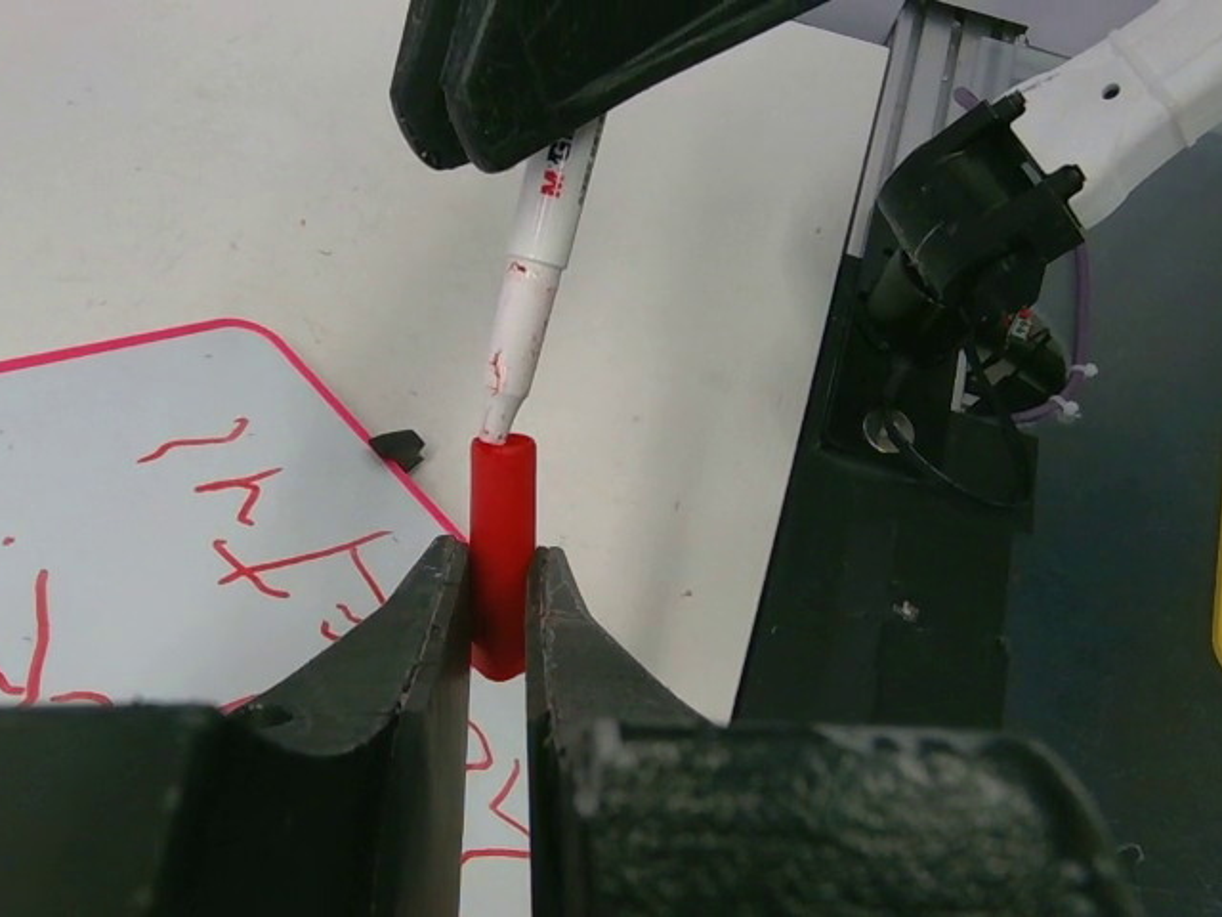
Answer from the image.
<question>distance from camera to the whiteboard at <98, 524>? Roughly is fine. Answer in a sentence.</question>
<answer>The whiteboard at <98, 524> appears at a camera distance of 13 inches.</answer>
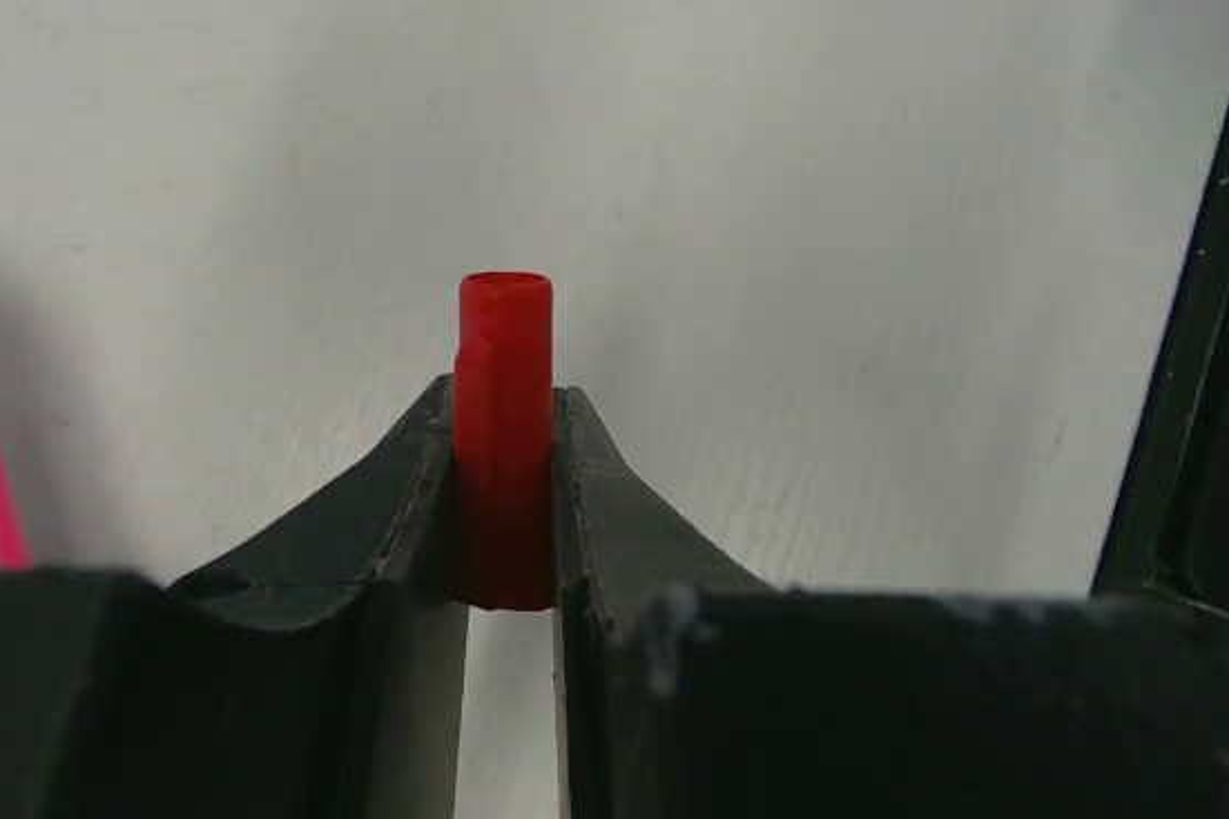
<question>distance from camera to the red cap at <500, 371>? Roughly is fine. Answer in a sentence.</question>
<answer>The red cap at <500, 371> appears at a camera distance of 4 inches.</answer>
